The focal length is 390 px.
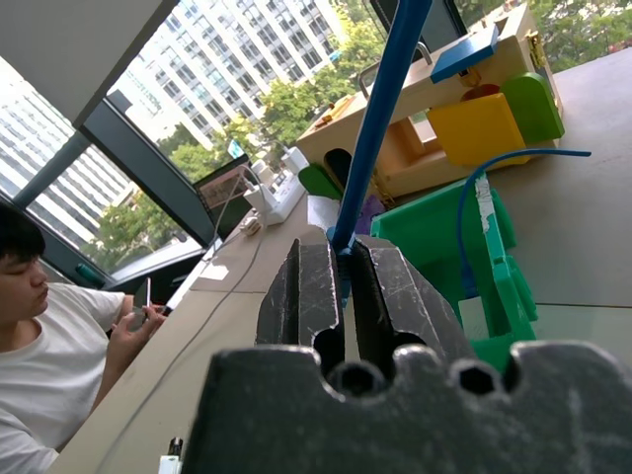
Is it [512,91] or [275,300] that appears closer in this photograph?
[275,300]

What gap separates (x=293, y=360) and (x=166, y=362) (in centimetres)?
70.0

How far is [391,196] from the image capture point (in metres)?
0.573

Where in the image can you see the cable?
[374, 127]

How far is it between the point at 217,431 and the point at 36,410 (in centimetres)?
103.5

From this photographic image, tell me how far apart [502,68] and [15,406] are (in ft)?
3.472

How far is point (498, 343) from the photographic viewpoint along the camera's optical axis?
0.268 metres

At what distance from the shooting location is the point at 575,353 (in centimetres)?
6.1

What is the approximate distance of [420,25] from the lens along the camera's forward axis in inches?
2.77

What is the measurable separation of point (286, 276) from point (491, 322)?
11.40 inches

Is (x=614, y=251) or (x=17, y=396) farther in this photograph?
(x=17, y=396)

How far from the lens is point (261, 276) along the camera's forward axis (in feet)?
2.323

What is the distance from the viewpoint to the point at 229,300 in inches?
28.08

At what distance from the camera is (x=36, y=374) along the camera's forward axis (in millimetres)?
866

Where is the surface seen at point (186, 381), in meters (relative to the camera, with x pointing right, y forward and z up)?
(-0.188, 0.593, -0.220)

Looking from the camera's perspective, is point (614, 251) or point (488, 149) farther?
point (488, 149)

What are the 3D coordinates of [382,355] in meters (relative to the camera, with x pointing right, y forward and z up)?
(0.013, 0.071, -0.022)

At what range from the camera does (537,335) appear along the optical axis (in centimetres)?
29.2
